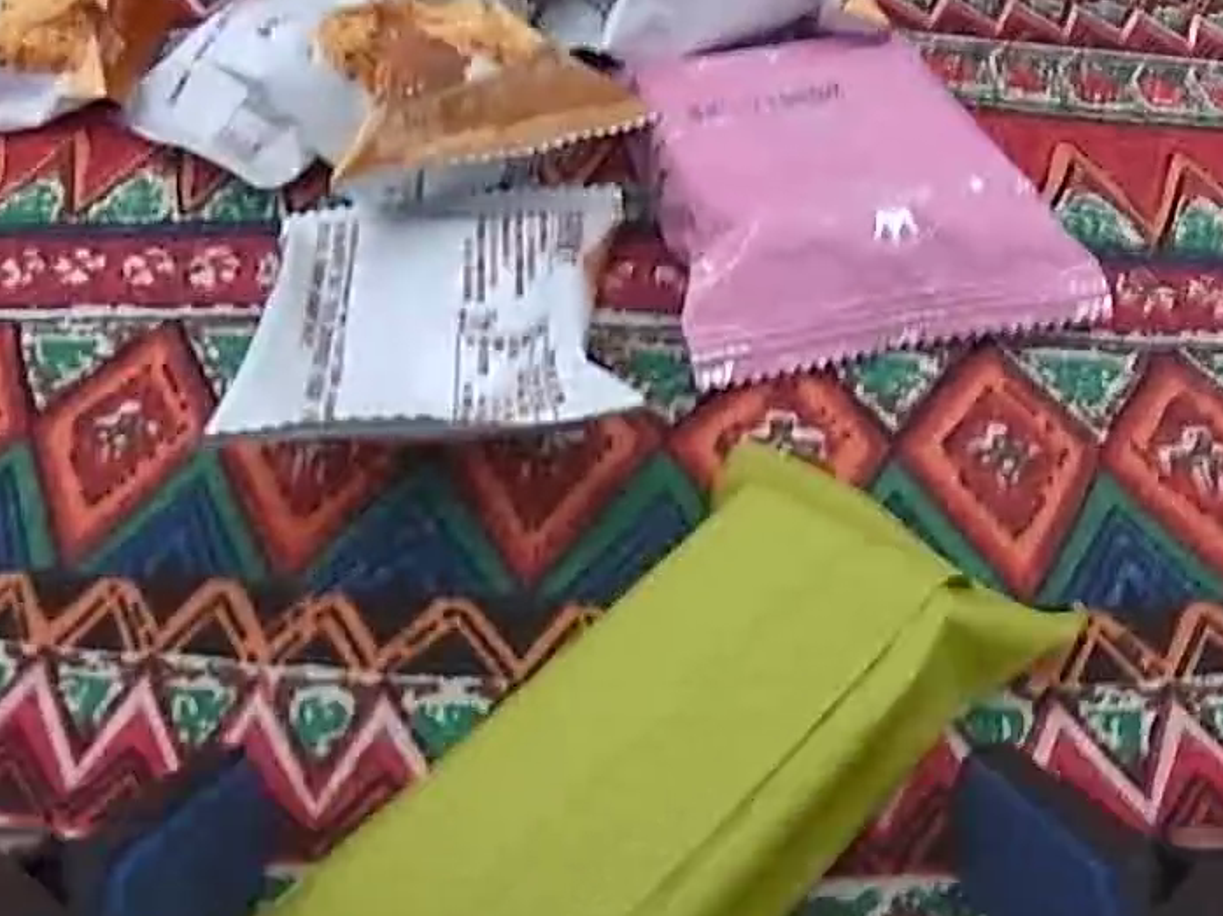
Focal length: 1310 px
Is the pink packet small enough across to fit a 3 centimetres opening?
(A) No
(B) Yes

(A) No

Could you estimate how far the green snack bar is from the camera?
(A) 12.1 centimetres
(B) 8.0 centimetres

(A) 12.1 centimetres

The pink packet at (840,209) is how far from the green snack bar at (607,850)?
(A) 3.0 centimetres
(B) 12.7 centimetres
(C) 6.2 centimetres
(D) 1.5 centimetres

(B) 12.7 centimetres

